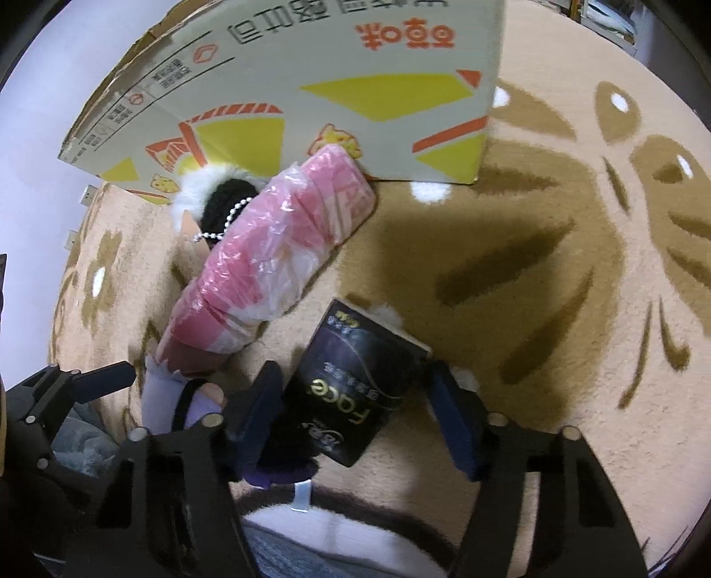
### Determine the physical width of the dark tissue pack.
Close to 1.7 inches.

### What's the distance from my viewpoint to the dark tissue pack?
It's 4.1 inches away.

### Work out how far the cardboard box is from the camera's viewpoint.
Somewhere near 2.6 inches.

